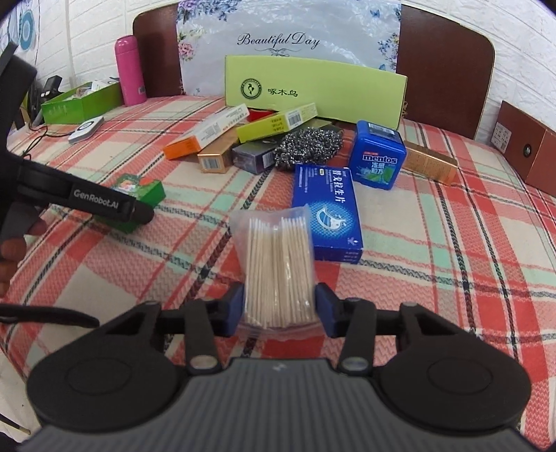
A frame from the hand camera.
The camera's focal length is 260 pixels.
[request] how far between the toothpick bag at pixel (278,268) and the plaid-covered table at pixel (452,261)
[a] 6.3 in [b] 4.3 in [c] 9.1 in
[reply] a
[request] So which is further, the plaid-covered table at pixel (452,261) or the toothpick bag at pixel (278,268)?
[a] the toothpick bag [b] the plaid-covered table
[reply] b
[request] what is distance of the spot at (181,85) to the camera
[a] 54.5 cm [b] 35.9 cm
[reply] a
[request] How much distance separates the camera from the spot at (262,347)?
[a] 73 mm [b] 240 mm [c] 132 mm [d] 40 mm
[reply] c
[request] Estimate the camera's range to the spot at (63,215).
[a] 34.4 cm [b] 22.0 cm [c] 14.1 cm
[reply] b
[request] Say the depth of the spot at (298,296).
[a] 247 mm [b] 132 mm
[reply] b
